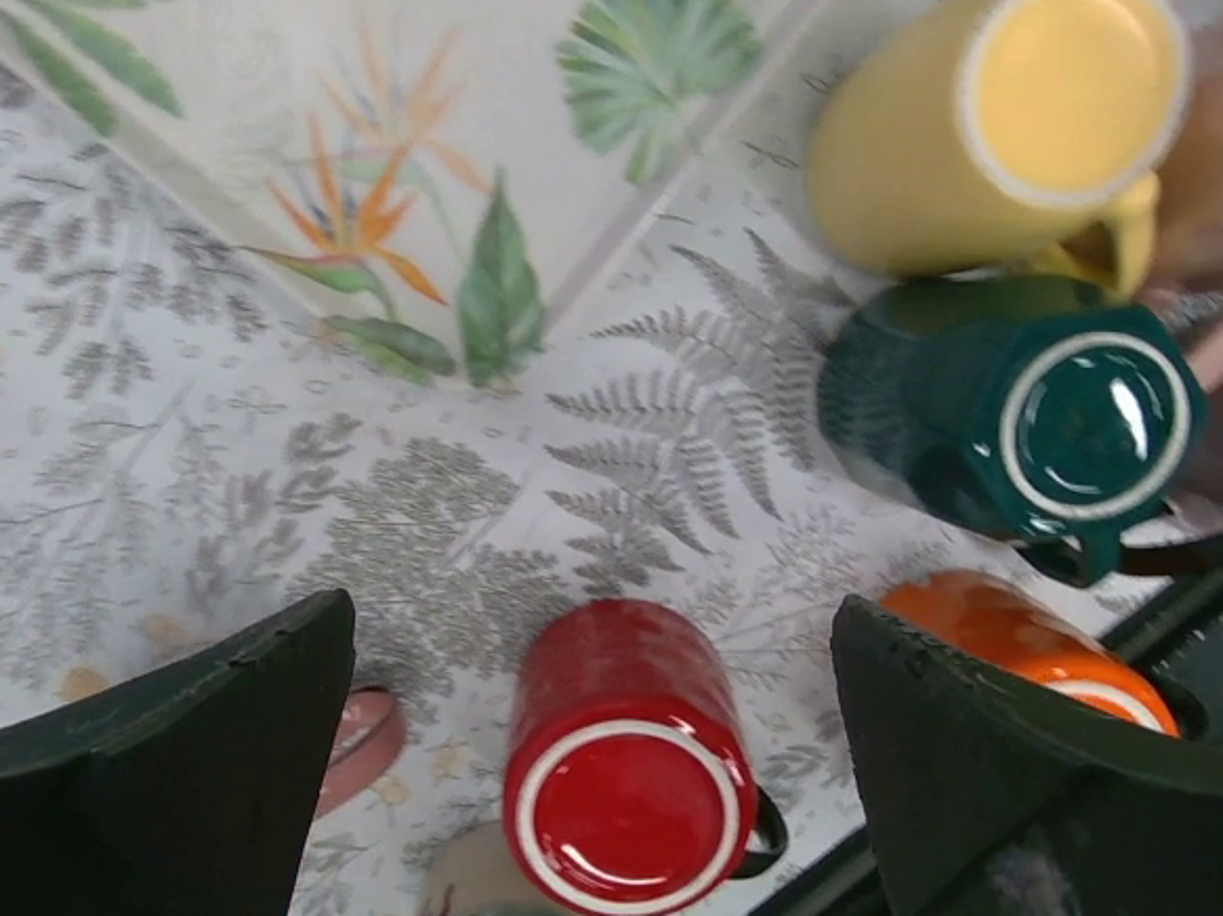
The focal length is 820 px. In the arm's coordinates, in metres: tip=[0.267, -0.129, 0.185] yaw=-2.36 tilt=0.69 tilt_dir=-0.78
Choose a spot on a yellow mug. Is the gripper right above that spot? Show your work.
Yellow mug: pixel (1007, 127)
Spot straight below the gripper: (593, 477)
Offset right in the image: about 0.100 m
Offset up in the image: about 0.104 m
Image right, in the arm's axes = (cos(yaw), sin(yaw)) = (cos(-2.36), sin(-2.36)) = (-0.710, -0.704)
Image up, in the arm's axes = (-sin(yaw), cos(yaw)) = (0.704, -0.710)
Move = offset right * image right + offset up * image up = 0.100 * (-0.710, -0.704) + 0.104 * (0.704, -0.710) = (0.002, -0.144) m
Goal = tip + move = (0.267, -0.129) + (0.002, -0.144) = (0.269, -0.273) m
Distance to move = sqrt(0.002^2 + (-0.144)^2) = 0.144 m
Lined up (within 0.02 m)? 0.144 >= 0.02, so no
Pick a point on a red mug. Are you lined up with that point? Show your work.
Red mug: pixel (633, 809)
Spot straight below the gripper: (593, 477)
Offset right in the image: about 0.014 m
Offset up in the image: about -0.093 m
Image right, in the arm's axes = (cos(yaw), sin(yaw)) = (cos(-2.36), sin(-2.36)) = (-0.710, -0.704)
Image up, in the arm's axes = (-sin(yaw), cos(yaw)) = (0.704, -0.710)
Move = offset right * image right + offset up * image up = 0.014 * (-0.710, -0.704) + (-0.093) * (0.704, -0.710) = (-0.075, 0.056) m
Goal = tip + move = (0.267, -0.129) + (-0.075, 0.056) = (0.192, -0.073) m
Distance to move = sqrt((-0.075)^2 + 0.056^2) = 0.094 m
Lined up (within 0.02 m)? 0.094 >= 0.02, so no
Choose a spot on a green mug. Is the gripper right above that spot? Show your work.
Green mug: pixel (1022, 406)
Spot straight below the gripper: (593, 477)
Offset right in the image: about 0.107 m
Offset up in the image: about 0.036 m
Image right, in the arm's axes = (cos(yaw), sin(yaw)) = (cos(-2.36), sin(-2.36)) = (-0.710, -0.704)
Image up, in the arm's axes = (-sin(yaw), cos(yaw)) = (0.704, -0.710)
Move = offset right * image right + offset up * image up = 0.107 * (-0.710, -0.704) + 0.036 * (0.704, -0.710) = (-0.051, -0.101) m
Goal = tip + move = (0.267, -0.129) + (-0.051, -0.101) = (0.216, -0.230) m
Distance to move = sqrt((-0.051)^2 + (-0.101)^2) = 0.113 m
Lined up (within 0.02 m)? 0.113 >= 0.02, so no
